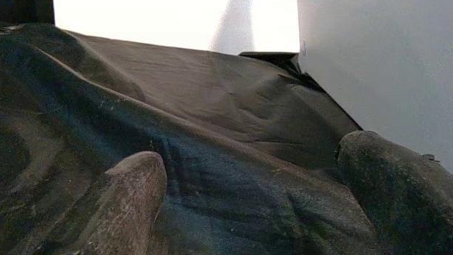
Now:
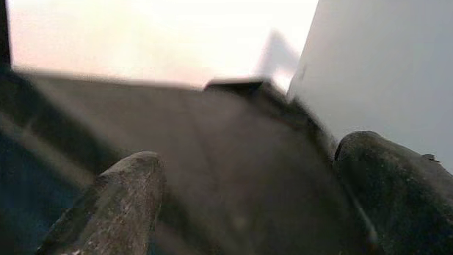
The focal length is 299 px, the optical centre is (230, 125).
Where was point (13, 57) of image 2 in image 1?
[56, 19]
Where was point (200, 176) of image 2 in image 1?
[236, 126]
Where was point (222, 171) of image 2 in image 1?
[256, 124]
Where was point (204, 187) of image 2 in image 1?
[241, 135]
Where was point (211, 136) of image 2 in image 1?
[244, 94]
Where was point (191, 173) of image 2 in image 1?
[228, 123]
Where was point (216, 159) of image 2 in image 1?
[250, 113]
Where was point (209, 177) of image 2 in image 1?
[245, 127]
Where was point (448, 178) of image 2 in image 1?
on the gripper
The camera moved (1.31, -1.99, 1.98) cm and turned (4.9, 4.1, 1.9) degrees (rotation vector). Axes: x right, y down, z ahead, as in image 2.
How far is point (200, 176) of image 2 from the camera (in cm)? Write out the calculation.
In image 1: (236, 126)
Lens distortion: small
Without the rotation = (236, 126) rotated by (-4.9, -4.1, -1.9) degrees = (215, 152)
Parallax in y = 152 - 176 = -24 px
Pixels from centre = 152 - 125 = 27 px
Depth = (focal length * move down - pixels from centre * move ahead) / parallax = (299 * (-1.99) - 27 * 1.98) / (-24) = (-595.01 - 53.46) / (-24) = -648.47 / (-24) = 27.0 cm
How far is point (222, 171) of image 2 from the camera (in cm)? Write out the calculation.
In image 1: (256, 124)
Lens distortion: small
Without the rotation = (256, 124) rotated by (-4.9, -4.1, -1.9) degrees = (235, 149)
Parallax in y = 149 - 171 = -22 px
Pixels from centre = 149 - 125 = 24 px
Depth = (focal length * move down - pixels from centre * move ahead) / parallax = (299 * (-1.99) - 24 * 1.98) / (-22) = (-595.01 - 47.52) / (-22) = -642.53 / (-22) = 29.2 cm
